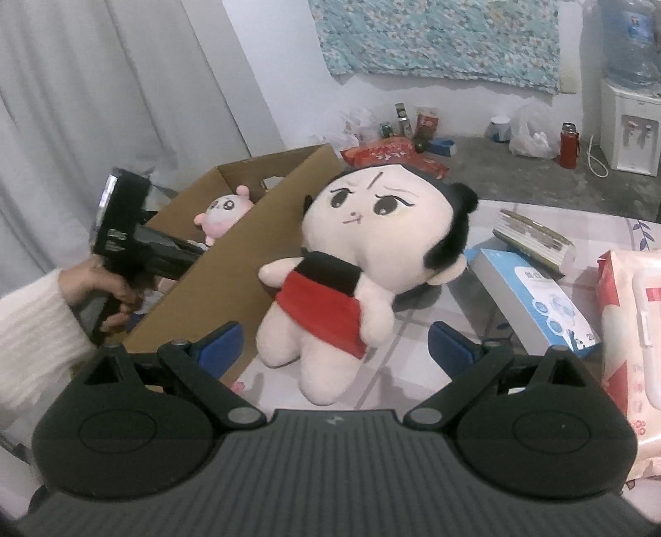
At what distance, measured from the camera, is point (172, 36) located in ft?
3.565

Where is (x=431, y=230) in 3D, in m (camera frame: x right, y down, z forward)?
(0.076, -0.021, 0.237)

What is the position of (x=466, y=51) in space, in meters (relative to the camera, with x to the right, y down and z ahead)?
(0.633, -1.000, 1.163)

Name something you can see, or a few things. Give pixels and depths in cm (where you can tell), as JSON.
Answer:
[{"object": "red-and-black outfit", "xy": [322, 303], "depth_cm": 22.9}, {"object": "worn book", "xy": [533, 239], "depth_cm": 23.0}, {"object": "blue-and-white box", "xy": [533, 297], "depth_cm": 19.6}, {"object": "water dispenser", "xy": [627, 124]}, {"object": "red snack bag", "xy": [392, 158]}]

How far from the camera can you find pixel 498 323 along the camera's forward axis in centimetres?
24.1

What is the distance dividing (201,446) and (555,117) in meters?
1.727

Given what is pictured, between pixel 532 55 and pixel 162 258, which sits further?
pixel 532 55

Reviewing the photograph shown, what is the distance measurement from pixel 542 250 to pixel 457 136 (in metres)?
1.556

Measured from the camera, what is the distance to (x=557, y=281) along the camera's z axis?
23.7 cm

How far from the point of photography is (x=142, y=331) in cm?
20.5

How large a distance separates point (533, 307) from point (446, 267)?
0.080 m

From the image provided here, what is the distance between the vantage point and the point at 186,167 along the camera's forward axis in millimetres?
1440

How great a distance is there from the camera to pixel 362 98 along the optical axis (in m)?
1.650

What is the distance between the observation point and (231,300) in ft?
0.884

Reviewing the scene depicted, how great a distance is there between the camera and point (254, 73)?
1.195 metres

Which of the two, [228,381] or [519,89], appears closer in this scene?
[228,381]

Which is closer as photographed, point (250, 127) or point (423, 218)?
point (423, 218)

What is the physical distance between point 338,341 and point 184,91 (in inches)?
61.66
